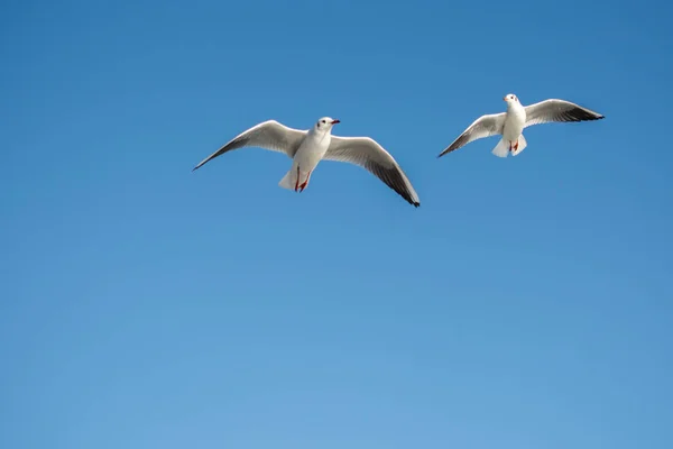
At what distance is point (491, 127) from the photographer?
14.8 meters

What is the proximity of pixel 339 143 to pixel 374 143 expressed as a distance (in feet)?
1.80

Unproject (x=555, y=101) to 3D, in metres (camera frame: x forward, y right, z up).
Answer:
(14.72, 3.81, 2.13)

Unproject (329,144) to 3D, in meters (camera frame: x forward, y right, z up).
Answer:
(13.21, -0.11, 1.25)

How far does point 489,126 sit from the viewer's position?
14742 mm

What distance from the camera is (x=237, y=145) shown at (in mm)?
12758

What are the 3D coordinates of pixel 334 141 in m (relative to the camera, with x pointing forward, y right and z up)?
(13.32, -0.03, 1.29)

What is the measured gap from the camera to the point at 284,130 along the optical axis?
1279cm

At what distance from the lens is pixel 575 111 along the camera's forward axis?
14984 millimetres

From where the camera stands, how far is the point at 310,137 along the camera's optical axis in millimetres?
12812

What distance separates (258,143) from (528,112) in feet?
16.2

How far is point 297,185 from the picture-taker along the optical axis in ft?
42.5

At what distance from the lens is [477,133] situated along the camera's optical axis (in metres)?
14.8

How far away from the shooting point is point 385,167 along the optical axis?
13.7 meters
